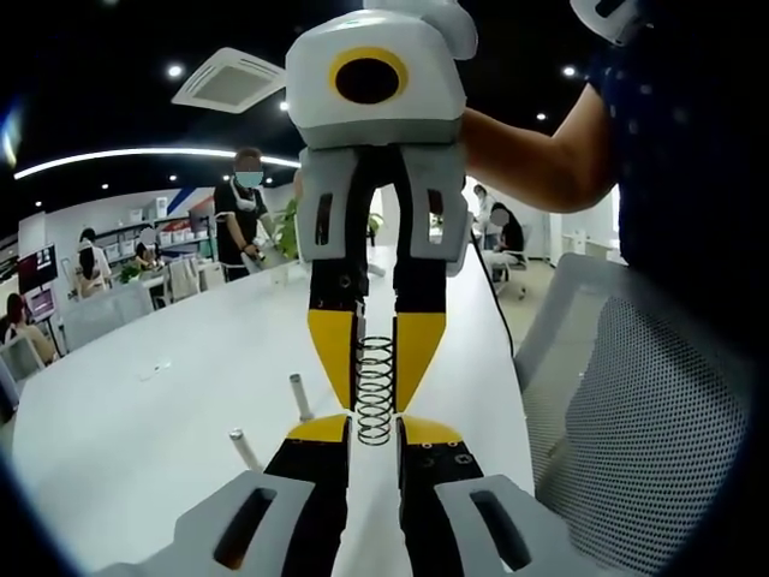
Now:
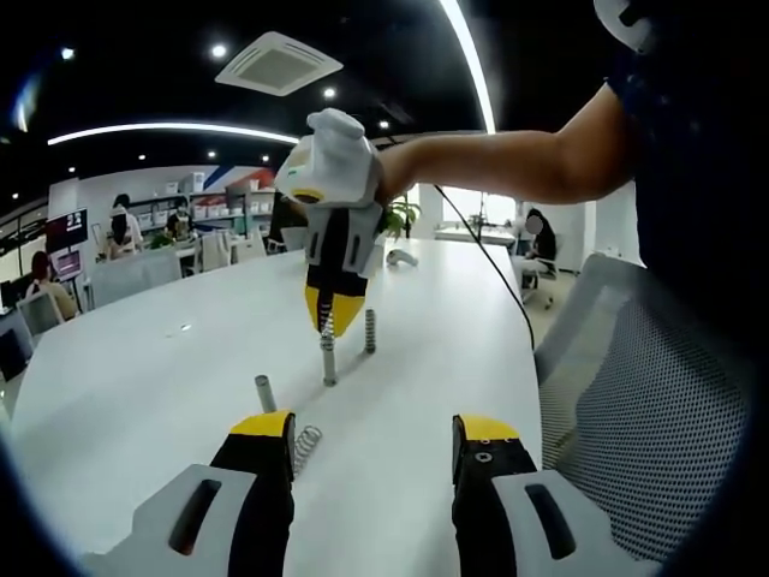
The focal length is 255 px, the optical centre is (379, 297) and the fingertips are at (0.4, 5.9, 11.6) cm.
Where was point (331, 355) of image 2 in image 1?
[300, 387]
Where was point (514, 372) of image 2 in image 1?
[495, 380]
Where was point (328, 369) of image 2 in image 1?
[302, 404]
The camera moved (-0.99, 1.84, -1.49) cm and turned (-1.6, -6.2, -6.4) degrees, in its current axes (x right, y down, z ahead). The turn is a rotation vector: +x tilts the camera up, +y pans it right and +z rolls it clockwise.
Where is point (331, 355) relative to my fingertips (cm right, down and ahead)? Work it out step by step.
In image 1: (300, 387)
Lens distortion: too large to triangulate
Estimated depth ≈ 25.7 cm
Right of the camera ≈ -5.1 cm
Down from the camera ≈ 6.0 cm
Offset = (right, down, depth) - fingertips = (-5.1, 6.0, 25.7) - (0.4, 5.9, 11.6) = (-5.5, 0.1, 14.1) cm
If I closed now, would that point be between the fingertips? no
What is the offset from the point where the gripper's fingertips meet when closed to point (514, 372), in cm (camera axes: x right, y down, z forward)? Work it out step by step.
In image 1: (495, 380)
Lens distortion: too large to triangulate
Estimated depth ≈ 27.6 cm
Right of the camera ≈ 16.9 cm
Down from the camera ≈ 9.3 cm
Offset = (right, down, depth) - fingertips = (16.9, 9.3, 27.6) - (0.4, 5.9, 11.6) = (16.5, 3.4, 16.0) cm
If I closed now, would that point be between the fingertips? no
